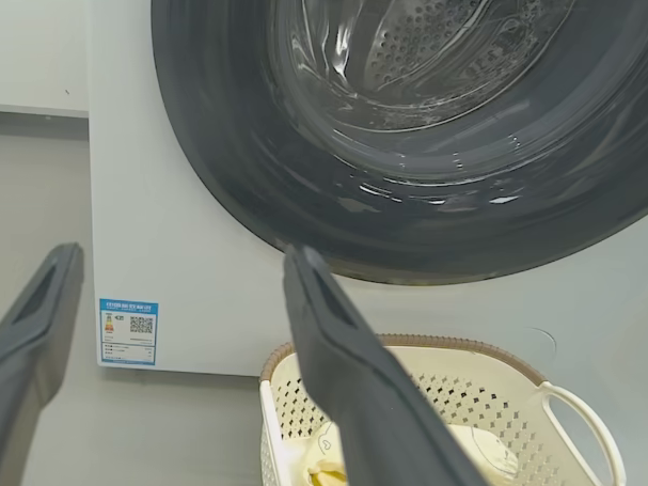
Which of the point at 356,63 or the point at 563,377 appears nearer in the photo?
the point at 356,63

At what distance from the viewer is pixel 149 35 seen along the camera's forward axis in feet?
1.198

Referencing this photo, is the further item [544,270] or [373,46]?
[544,270]

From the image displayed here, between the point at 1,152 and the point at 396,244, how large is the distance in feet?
2.589

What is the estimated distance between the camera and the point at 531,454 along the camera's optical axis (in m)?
0.590

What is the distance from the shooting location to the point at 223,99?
396 millimetres

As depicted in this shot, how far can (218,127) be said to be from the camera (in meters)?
0.405

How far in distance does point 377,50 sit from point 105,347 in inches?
16.55

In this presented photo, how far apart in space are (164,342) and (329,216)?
24.8 centimetres

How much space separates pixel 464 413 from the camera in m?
0.638

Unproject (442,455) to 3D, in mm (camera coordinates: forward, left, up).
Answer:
(74, -14, -26)

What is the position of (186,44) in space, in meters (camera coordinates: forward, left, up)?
(0.360, 0.096, 0.143)

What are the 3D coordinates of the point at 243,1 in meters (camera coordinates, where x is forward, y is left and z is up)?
(0.369, 0.055, 0.176)

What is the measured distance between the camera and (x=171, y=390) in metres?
0.624

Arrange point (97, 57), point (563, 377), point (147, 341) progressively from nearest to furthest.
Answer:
point (97, 57), point (147, 341), point (563, 377)

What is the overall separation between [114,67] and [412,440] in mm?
379

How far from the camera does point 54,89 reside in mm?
870

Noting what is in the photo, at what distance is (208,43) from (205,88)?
3.4cm

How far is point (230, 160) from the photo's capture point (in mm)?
423

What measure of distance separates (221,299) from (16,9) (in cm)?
64.4

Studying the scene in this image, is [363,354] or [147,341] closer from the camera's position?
[363,354]

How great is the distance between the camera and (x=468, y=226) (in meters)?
0.509

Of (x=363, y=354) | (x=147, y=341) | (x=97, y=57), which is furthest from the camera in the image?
(x=147, y=341)
